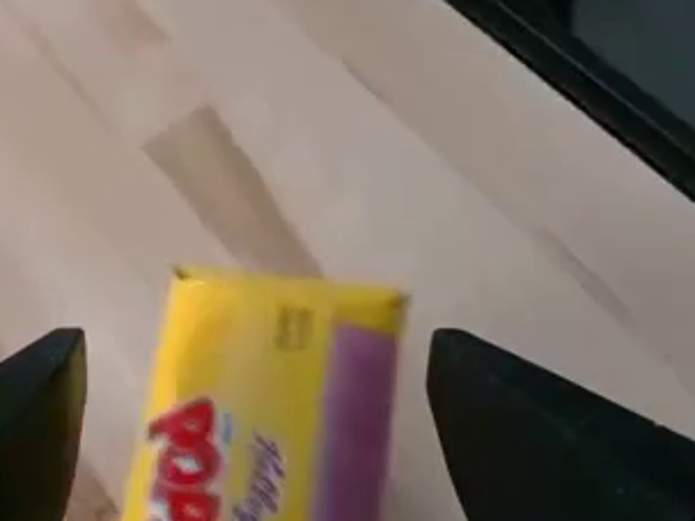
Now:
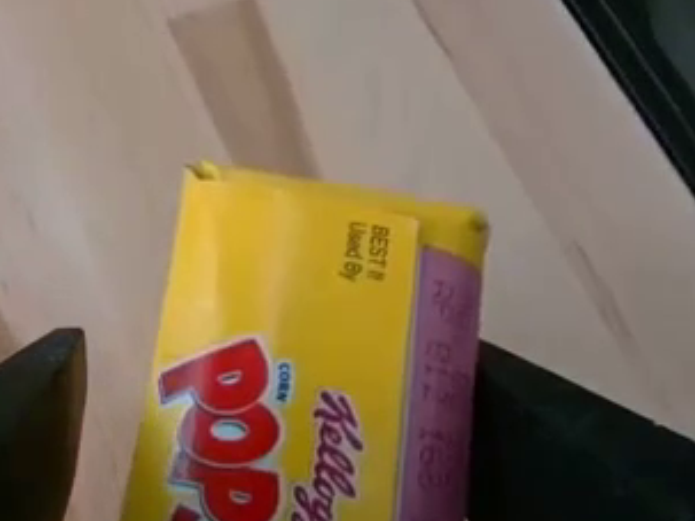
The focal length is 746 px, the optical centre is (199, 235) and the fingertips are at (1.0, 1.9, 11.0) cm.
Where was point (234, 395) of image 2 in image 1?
[193, 437]
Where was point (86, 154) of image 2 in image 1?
[99, 275]
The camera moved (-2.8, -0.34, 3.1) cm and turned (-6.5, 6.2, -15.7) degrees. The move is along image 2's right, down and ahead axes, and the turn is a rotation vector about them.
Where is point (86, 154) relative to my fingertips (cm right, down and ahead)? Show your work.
In image 1: (99, 275)
Lens distortion: small
Without the rotation = (99, 275) rotated by (6.5, -6.2, 15.7) degrees = (20, 151)
Shift in x = 20 - 86 = -66 px
Pixels from centre = 20 - 199 = -179 px
Depth = (focal length × move right - pixels from centre × move ahead) / shift = (746 × (-2.8) - (-179) × 3.1) / (-66) = (-2088.8 - (-554.9)) / (-66) = -1533.9 / (-66) = 23.2 cm
Right of the camera = (x - centre x) × depth / focal length = (86 - 199) × 23.2 / 746 = -3.5 cm
Down from the camera = (y - centre y) × depth / focal length = (154 - 235) × 23.2 / 746 = -2.5 cm
Offset = (right, down, depth) - fingertips = (-3.5, -2.5, 23.2) - (1.0, 1.9, 11.0) = (-4.5, -4.4, 12.2) cm
Is that point where the fingertips would close? no
